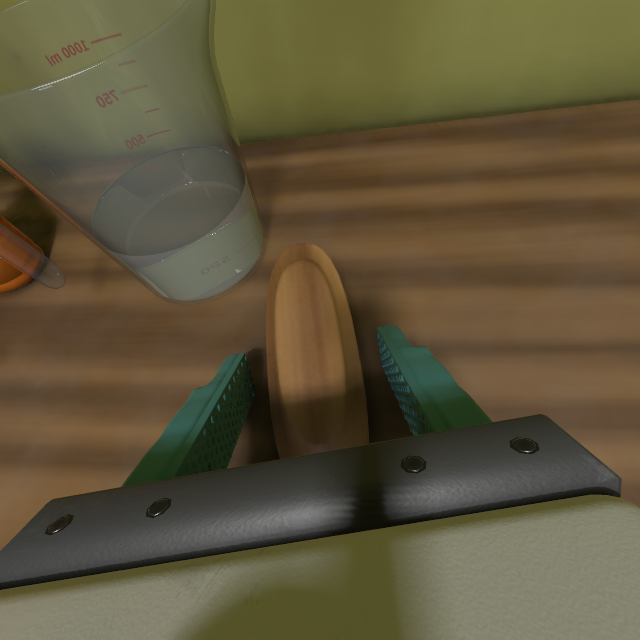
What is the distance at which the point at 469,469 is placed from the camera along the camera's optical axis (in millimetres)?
60

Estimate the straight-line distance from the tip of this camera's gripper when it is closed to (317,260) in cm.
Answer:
5.9

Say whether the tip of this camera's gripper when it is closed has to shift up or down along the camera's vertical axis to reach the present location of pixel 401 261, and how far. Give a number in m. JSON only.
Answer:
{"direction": "up", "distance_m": 0.063}

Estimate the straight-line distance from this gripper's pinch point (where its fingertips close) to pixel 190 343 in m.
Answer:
0.095

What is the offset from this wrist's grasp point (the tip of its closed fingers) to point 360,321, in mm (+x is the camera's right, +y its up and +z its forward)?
(29, 21, 32)

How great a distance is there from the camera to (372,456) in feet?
0.224

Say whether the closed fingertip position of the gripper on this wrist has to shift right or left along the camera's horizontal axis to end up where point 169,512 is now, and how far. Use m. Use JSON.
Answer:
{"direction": "left", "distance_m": 0.026}

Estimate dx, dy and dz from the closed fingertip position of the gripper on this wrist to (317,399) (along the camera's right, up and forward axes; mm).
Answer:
(2, -13, -36)

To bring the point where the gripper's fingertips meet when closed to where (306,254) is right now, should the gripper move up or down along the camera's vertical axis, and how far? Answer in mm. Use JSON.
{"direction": "up", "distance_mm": 62}

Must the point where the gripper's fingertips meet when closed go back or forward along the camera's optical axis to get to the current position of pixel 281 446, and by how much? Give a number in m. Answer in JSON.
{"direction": "back", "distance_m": 0.033}

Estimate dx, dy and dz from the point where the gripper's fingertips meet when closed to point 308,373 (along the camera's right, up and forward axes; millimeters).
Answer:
(-2, -3, -30)

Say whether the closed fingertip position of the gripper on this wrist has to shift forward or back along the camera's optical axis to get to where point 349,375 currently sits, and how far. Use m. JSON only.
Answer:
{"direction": "back", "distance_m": 0.026}

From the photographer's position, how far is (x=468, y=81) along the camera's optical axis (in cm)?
29.1

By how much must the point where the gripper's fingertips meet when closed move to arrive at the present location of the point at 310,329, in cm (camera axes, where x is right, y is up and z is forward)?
(-0.2, 1.7, -1.8)

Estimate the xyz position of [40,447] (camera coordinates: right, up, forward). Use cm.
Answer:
(-17.0, -7.7, 20.5)

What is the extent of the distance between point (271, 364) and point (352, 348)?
1.65 inches

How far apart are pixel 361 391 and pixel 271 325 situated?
2.37 inches

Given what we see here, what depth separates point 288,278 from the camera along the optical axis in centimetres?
18.5

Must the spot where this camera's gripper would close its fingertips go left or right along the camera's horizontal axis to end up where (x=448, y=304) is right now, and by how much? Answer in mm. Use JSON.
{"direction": "right", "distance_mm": 84}

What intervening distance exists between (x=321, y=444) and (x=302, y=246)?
12.1 centimetres
